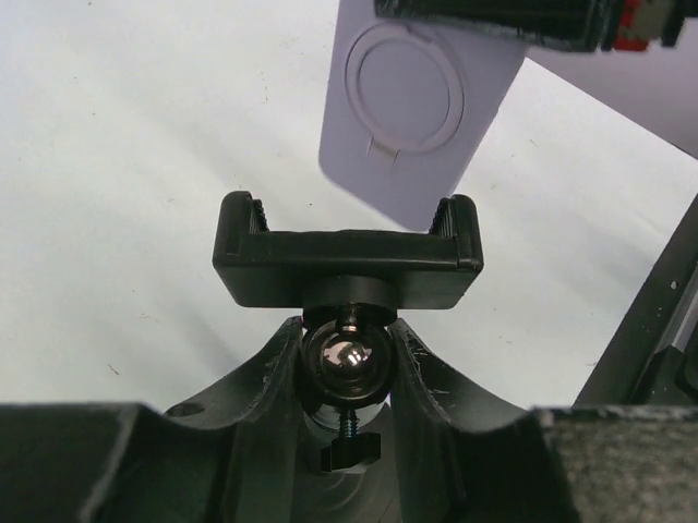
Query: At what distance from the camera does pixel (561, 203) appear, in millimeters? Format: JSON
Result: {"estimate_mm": 430}
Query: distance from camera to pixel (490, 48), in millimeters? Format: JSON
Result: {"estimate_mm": 150}
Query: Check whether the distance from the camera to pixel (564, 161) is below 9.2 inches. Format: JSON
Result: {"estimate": false}
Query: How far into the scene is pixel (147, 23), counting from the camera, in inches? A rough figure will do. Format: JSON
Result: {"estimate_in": 19}
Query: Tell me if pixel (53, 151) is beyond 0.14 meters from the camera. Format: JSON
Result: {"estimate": true}
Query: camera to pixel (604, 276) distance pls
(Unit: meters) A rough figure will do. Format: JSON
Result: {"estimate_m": 0.39}
